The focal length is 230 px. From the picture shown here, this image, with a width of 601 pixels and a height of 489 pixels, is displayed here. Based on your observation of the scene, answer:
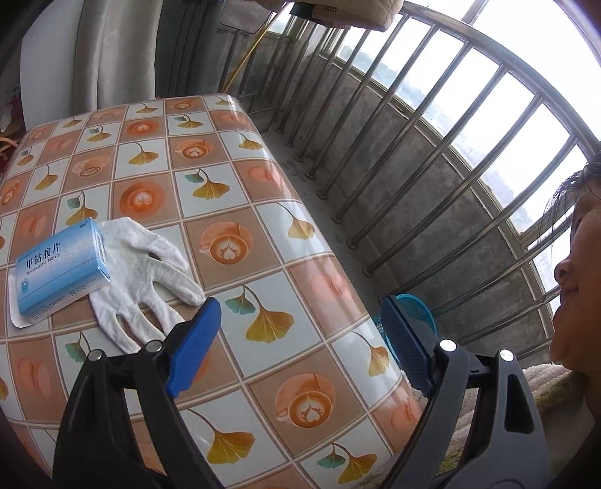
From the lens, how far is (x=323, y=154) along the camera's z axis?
1150mm

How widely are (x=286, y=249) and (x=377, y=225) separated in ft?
2.795

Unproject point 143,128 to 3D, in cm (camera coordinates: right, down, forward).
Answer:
(-30.3, -21.4, 32.7)

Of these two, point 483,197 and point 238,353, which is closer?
point 238,353

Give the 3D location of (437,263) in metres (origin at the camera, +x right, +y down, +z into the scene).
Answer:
(0.477, 0.079, 0.710)

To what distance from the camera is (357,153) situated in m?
0.996

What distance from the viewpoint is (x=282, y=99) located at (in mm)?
1354

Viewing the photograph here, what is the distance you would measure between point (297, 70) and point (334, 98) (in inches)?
17.59

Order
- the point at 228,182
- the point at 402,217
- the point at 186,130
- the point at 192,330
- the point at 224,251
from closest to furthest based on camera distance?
the point at 192,330, the point at 224,251, the point at 228,182, the point at 186,130, the point at 402,217

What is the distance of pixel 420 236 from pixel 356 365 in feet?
2.631

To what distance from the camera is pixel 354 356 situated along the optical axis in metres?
0.238

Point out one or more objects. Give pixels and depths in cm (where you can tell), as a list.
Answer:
- white glove [147,278]: 19.8 cm
- blue medicine box [56,271]
- patterned table [210,210]: 28.5 cm
- metal railing [432,157]: 66.7 cm

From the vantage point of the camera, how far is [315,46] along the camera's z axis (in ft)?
3.365

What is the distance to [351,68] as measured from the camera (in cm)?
87.3

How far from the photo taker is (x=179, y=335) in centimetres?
7.6

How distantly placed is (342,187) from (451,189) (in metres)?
0.545

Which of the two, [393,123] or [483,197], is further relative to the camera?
[393,123]

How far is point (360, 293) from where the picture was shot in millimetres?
919
